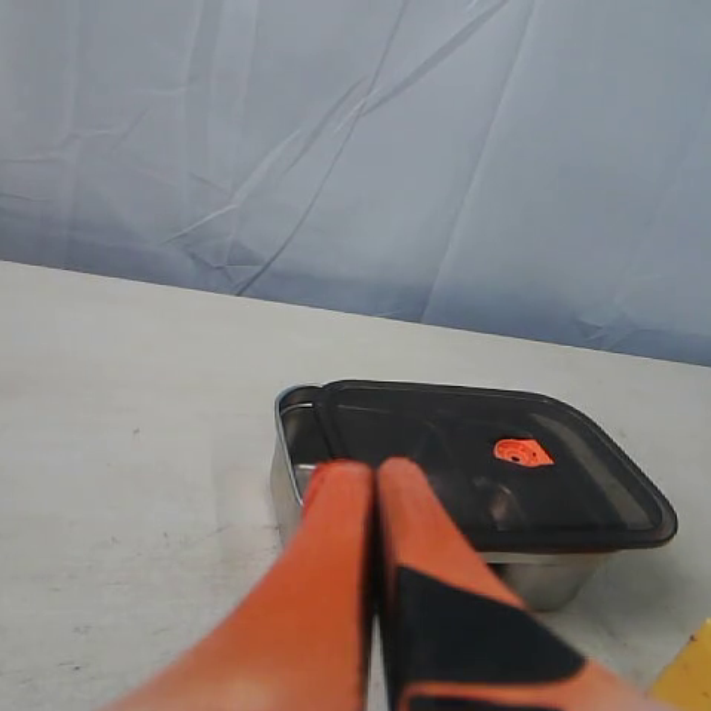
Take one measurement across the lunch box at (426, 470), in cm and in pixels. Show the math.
Real size ~ 23.9 cm
Edges: (277, 427), (669, 541)
Size in the image = sqrt((669 - 277)**2 + (541 - 427)**2) = 408 px
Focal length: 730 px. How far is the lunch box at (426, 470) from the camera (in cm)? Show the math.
Distance from the camera = focal length * real size / size in the image = 730 * 23.9 / 408 = 42.8 cm
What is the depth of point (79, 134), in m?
0.70
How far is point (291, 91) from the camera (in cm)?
72.2
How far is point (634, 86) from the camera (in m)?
0.80
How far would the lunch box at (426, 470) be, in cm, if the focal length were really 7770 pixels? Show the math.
Distance from the camera = focal length * real size / size in the image = 7770 * 23.9 / 408 = 455.2 cm
